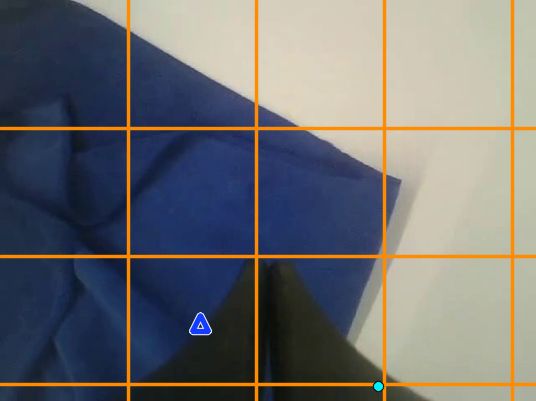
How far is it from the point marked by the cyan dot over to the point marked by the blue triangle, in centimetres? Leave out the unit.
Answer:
20.3
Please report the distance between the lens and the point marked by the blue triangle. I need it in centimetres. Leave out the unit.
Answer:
24.9
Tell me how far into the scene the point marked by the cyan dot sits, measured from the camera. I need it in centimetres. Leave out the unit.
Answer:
6.2
